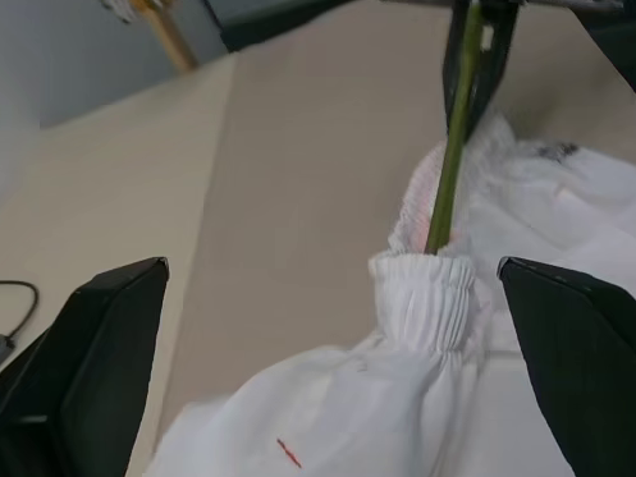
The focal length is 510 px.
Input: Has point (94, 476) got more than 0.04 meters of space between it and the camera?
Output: yep
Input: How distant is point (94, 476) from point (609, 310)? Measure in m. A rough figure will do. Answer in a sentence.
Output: The direct distance between point (609, 310) and point (94, 476) works out to 0.08 meters.
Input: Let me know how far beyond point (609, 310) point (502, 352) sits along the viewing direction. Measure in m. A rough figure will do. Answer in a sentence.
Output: The extra depth of point (502, 352) over point (609, 310) is 0.20 meters.
